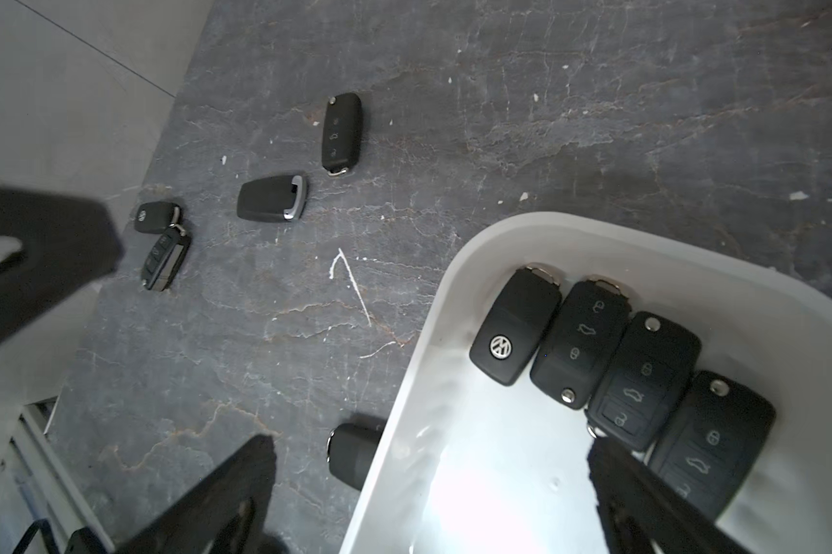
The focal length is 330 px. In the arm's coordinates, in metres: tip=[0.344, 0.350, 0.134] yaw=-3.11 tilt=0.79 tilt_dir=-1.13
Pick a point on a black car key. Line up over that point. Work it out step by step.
Black car key: pixel (517, 321)
Spot straight below the gripper: (509, 399)
Error right in the image ≈ 0.009 m
Error up in the image ≈ 0.043 m
Image right, in the arm's axes = (cos(yaw), sin(yaw)) = (cos(-3.11), sin(-3.11)) = (-1.000, -0.032)
Image up, in the arm's axes = (-sin(yaw), cos(yaw)) = (0.032, -1.000)
Move = error right * image right + error up * image up = 0.009 * (-1.000, -0.032) + 0.043 * (0.032, -1.000) = (-0.008, -0.043) m
Goal = tip + move = (0.344, 0.350) + (-0.008, -0.043) = (0.336, 0.307) m
Distance to move = sqrt((-0.008)^2 + (-0.043)^2) = 0.044 m
Already lined up (within 0.02 m)? 0.044 >= 0.02, so no
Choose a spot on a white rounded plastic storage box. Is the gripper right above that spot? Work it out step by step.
White rounded plastic storage box: pixel (478, 482)
Spot straight below the gripper: (509, 399)
Error right in the image ≈ -0.021 m
Error up in the image ≈ -0.044 m
Image right, in the arm's axes = (cos(yaw), sin(yaw)) = (cos(-3.11), sin(-3.11)) = (-1.000, -0.032)
Image up, in the arm's axes = (-sin(yaw), cos(yaw)) = (0.032, -1.000)
Move = error right * image right + error up * image up = -0.021 * (-1.000, -0.032) + (-0.044) * (0.032, -1.000) = (0.020, 0.045) m
Goal = tip + move = (0.344, 0.350) + (0.020, 0.045) = (0.364, 0.395) m
Distance to move = sqrt(0.020^2 + 0.045^2) = 0.049 m
Lined up (within 0.02 m)? 0.049 >= 0.02, so no
